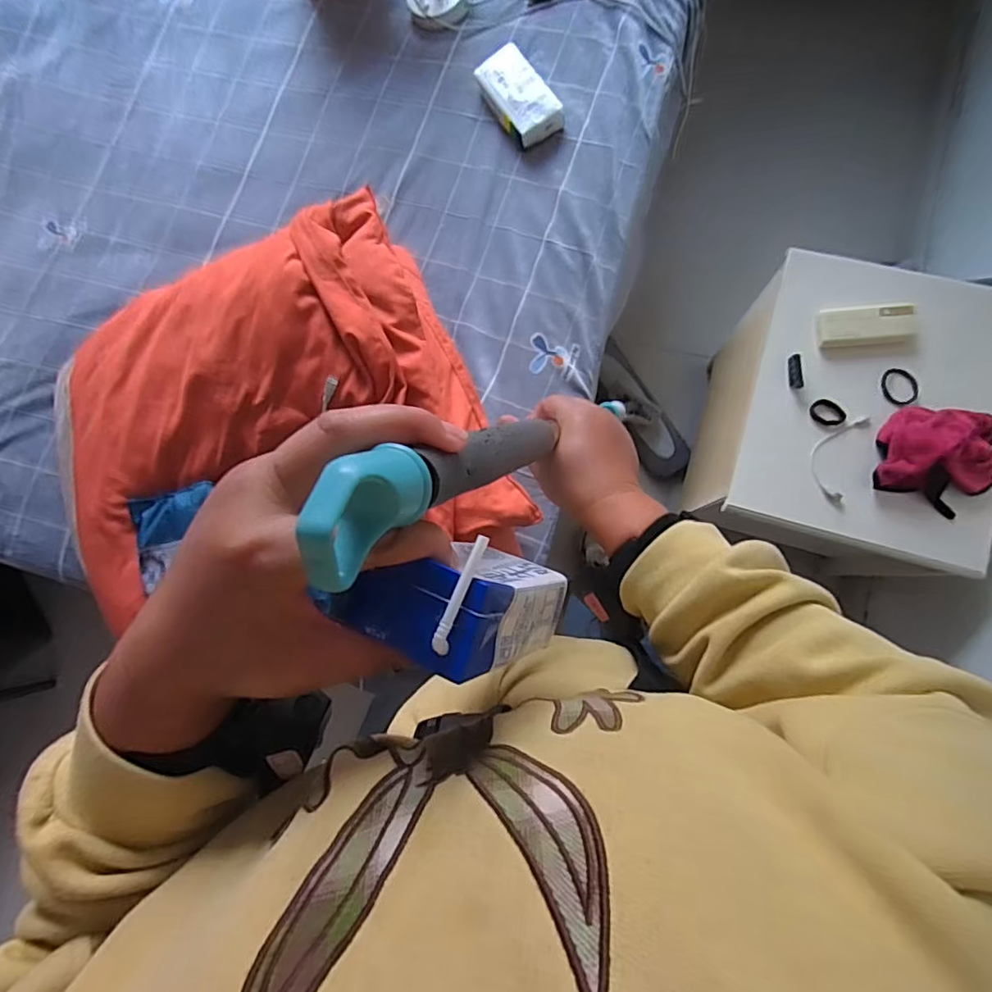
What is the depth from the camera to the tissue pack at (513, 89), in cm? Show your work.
Edge pixels: (487, 58), (549, 138)
Physical size parallel to the image plane ≈ 18.8 cm
Size in pixels = sqrt((549 - 487)^2 + (138 - 58)^2) = 101 px
Focal length ≈ 550 px
Depth = focal length * physical size / size in pixels = 550 * 18.8 / 101 = 102.4 cm
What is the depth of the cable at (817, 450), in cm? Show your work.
Edge pixels: (862, 416), (830, 503)
Physical size parallel to the image plane ≈ 14.8 cm
Size in pixels = sqrt((862 - 830)^2 + (503 - 416)^2) = 93 px
Depth = focal length * physical size / size in pixels = 550 * 14.8 / 93 = 87.5 cm
